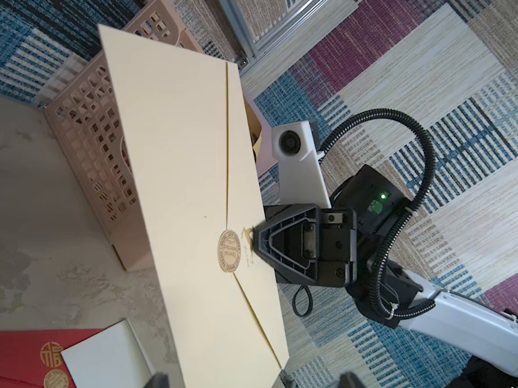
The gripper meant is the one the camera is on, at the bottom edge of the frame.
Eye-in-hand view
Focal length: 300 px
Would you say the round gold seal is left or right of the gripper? Left.
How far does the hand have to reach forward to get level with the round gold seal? 10.1 cm.
